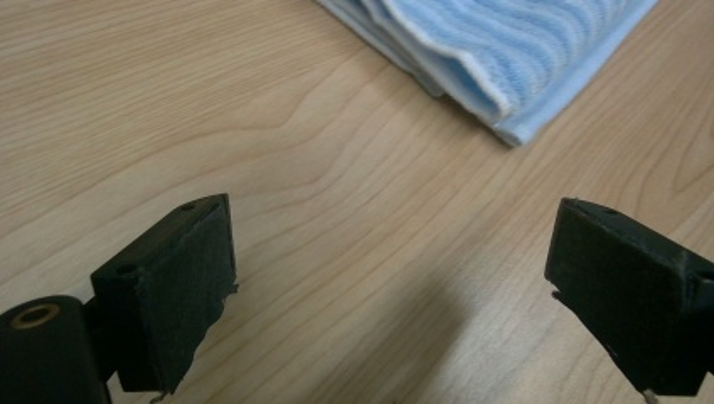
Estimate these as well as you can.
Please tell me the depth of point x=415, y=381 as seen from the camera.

Approximately 4.1 in.

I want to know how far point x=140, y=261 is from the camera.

I'd estimate 2.4 in.

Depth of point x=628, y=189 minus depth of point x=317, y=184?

Close to 1.0 in.

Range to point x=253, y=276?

4.2 in or so.

